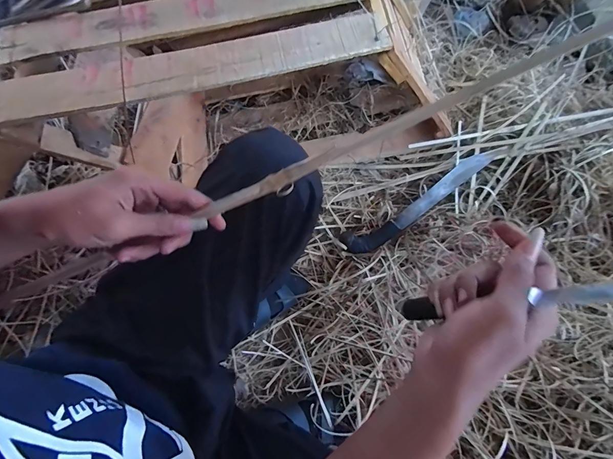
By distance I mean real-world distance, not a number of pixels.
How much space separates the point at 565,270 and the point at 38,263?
106.0cm

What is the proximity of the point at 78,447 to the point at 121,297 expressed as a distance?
197 millimetres

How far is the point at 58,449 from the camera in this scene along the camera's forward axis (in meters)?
0.209

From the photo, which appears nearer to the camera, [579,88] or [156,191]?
[156,191]

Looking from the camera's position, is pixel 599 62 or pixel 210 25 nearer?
pixel 210 25

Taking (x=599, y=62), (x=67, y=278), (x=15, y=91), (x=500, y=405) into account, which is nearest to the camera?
(x=15, y=91)

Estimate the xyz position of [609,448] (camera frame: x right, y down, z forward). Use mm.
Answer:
(455, 330, 490)

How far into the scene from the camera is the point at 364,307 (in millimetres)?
654

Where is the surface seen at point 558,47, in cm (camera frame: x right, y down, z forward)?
(59.9, -43.3, 77.5)

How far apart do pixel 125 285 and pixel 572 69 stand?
3.314 ft

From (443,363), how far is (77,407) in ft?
0.882

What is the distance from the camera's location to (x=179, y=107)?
2.271 feet

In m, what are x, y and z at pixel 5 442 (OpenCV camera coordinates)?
(-0.171, 0.121, 0.185)

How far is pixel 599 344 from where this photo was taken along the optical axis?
1.789 ft

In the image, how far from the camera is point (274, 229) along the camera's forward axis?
33.3 cm

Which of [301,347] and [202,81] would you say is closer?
[202,81]

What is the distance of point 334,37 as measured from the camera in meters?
0.474

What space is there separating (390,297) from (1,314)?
0.771 metres

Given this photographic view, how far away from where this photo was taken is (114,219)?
0.258 m

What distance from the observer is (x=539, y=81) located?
77.8cm

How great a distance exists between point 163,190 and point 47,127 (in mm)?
402

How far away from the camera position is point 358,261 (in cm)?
69.6

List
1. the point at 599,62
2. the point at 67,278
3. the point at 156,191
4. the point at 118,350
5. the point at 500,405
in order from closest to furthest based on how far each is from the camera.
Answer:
the point at 156,191
the point at 118,350
the point at 500,405
the point at 67,278
the point at 599,62
